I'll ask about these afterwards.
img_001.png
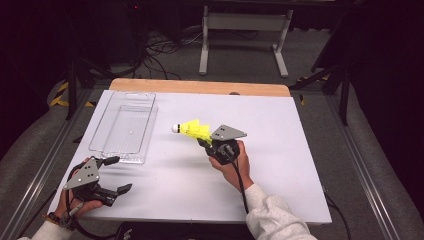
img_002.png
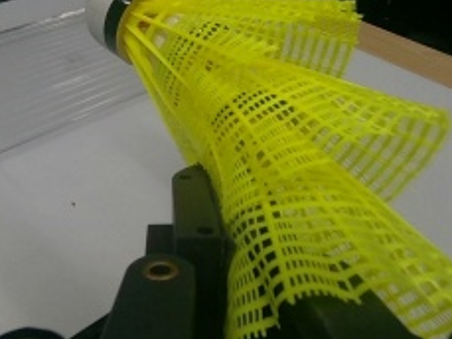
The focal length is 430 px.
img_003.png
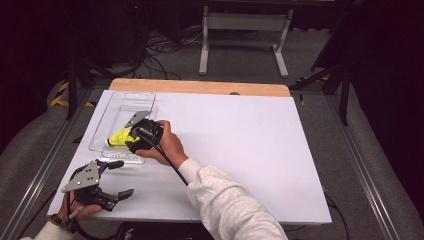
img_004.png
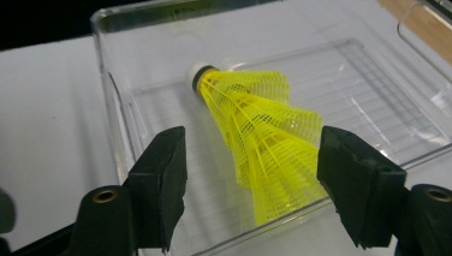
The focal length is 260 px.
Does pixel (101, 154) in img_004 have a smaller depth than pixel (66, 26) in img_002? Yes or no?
yes

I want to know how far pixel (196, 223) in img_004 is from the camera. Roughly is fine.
7 inches

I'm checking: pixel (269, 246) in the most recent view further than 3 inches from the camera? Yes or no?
yes

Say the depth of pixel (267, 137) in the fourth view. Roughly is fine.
6 inches

